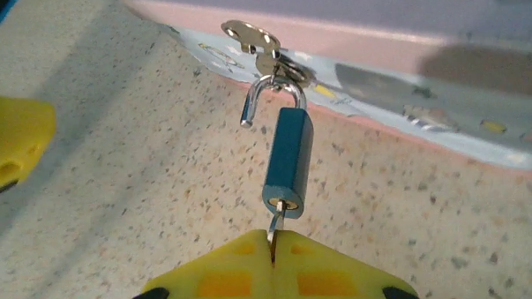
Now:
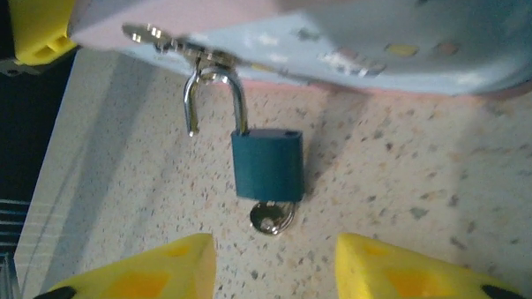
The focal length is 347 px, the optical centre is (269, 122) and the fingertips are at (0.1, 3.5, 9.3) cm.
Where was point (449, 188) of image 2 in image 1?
[490, 246]
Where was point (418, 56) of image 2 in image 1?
[504, 135]
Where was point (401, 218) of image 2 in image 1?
[442, 265]
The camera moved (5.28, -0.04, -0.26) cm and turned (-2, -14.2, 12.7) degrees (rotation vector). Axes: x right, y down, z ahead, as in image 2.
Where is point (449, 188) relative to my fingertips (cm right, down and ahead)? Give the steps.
Same point in image 1: (490, 246)
Lens distortion: small
Without the rotation = (490, 246) rotated by (2, 14.2, -12.7) degrees = (661, 186)
Disparity in x = 661 - 449 = 212 px
Pixels from centre = 661 - 269 = 392 px
Depth = (focal length × move right - pixels from centre × move ahead) / disparity = (347 × 5.28 - 392 × (-0.26)) / 212 = (1832.16 - (-101.92)) / 212 = 1934.08 / 212 = 9.1 cm
Right of the camera = (x - centre x) × depth / focal length = (449 - 269) × 9.1 / 347 = 4.7 cm
Down from the camera = (y - centre y) × depth / focal length = (188 - 122) × 9.1 / 347 = 1.7 cm
Offset = (right, down, depth) - fingertips = (4.7, 1.7, 9.1) - (0.1, 3.5, 9.3) = (4.6, -1.8, -0.2) cm
Between the fingers? maybe
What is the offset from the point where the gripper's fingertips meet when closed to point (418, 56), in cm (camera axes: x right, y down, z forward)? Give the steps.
Same point in image 1: (504, 135)
Lens distortion: small
Without the rotation = (504, 135) rotated by (2, 14.2, -12.7) degrees = (653, 49)
Disparity in x = 653 - 418 = 235 px
Pixels from centre = 653 - 269 = 384 px
Depth = (focal length × move right - pixels from centre × move ahead) / disparity = (347 × 5.28 - 384 × (-0.26)) / 235 = (1832.16 - (-99.84)) / 235 = 1932 / 235 = 8.2 cm
Right of the camera = (x - centre x) × depth / focal length = (418 - 269) × 8.2 / 347 = 3.5 cm
Down from the camera = (y - centre y) × depth / focal length = (56 - 122) × 8.2 / 347 = -1.6 cm
Offset = (right, down, depth) - fingertips = (3.5, -1.6, 8.2) - (0.1, 3.5, 9.3) = (3.4, -5.1, -1.1) cm
Between the fingers? no
